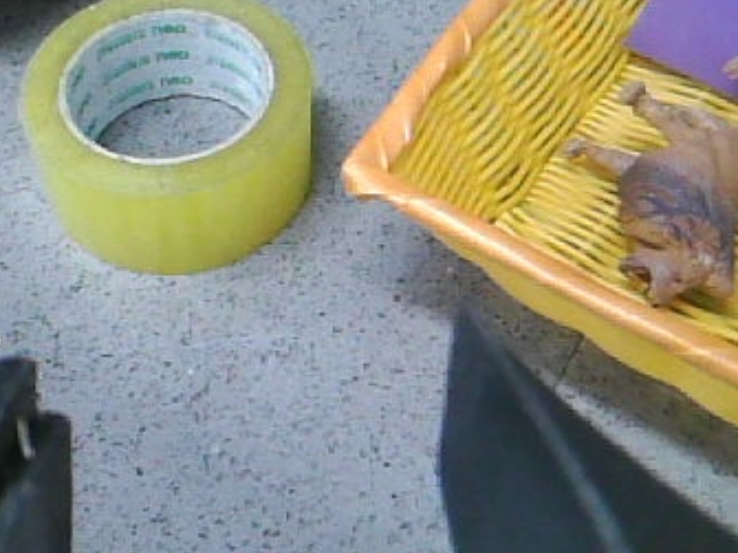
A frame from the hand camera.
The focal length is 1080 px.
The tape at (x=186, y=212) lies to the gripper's left.
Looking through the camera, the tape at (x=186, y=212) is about 38 centimetres away.
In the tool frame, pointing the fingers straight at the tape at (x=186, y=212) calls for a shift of 2 centimetres to the left and 9 centimetres down.
